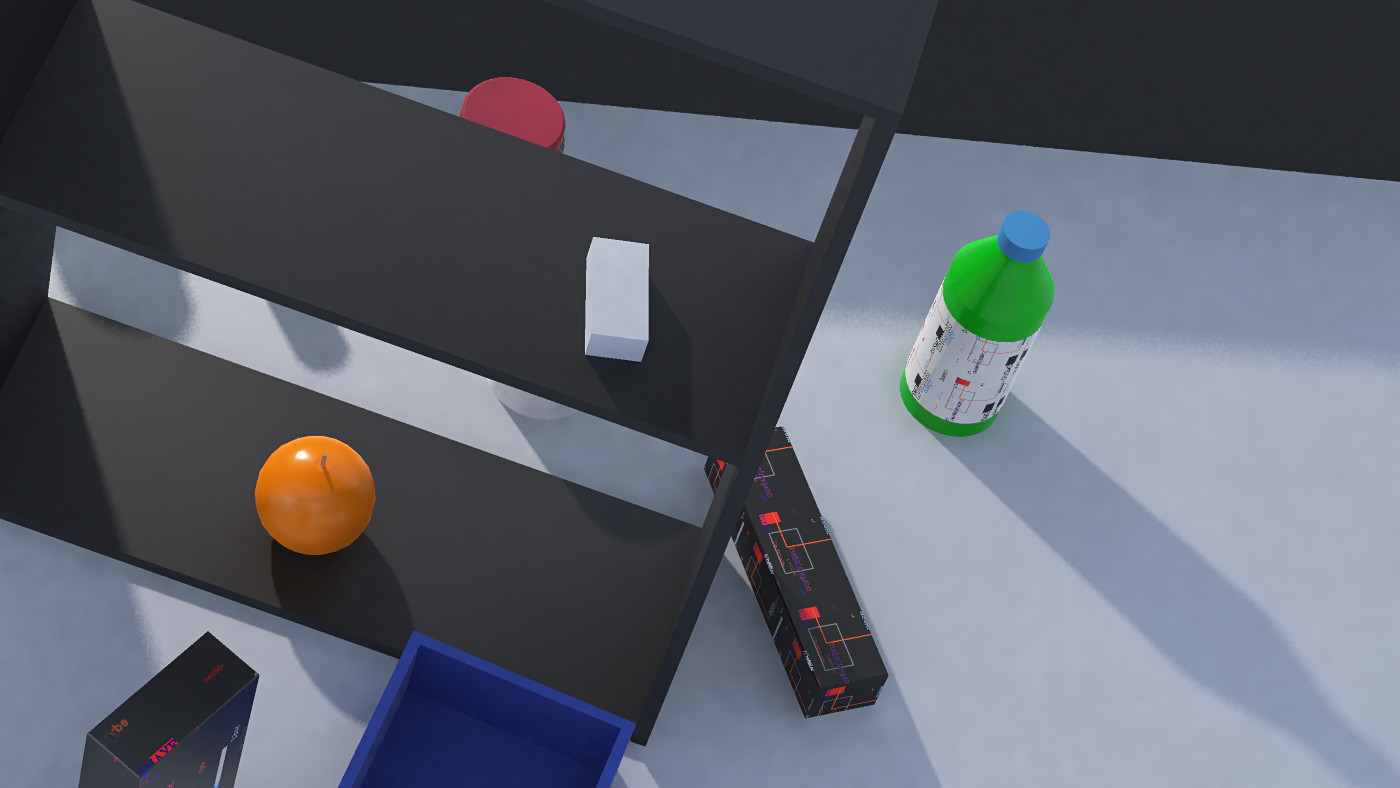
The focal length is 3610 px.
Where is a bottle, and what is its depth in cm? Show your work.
Pixel: (980, 329)
Edge pixels: (935, 300), (1032, 344)
Apparent size = √((1032 − 935)² + (344 − 300)²) = 107 px
Real size ≈ 6.6 cm
Distance = focal length × real size / apparent size = 3610 × 6.6 / 107 = 222.7 cm
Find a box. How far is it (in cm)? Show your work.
Pixel: (803, 587)
Edge pixels: (755, 593), (839, 559)
Apparent size = √((839 − 755)² + (593 − 559)²) = 91 px
Real size ≈ 5.5 cm
Distance = focal length × real size / apparent size = 3610 × 5.5 / 91 = 218.2 cm
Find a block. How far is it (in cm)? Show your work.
Pixel: (617, 299)
Edge pixels: (586, 298), (648, 300)
Apparent size = √((648 − 586)² + (300 − 298)²) = 62 px
Real size ≈ 3.3 cm
Distance = focal length × real size / apparent size = 3610 × 3.3 / 62 = 192.1 cm
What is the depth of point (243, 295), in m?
2.26
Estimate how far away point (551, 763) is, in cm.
210.4
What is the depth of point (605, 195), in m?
1.98
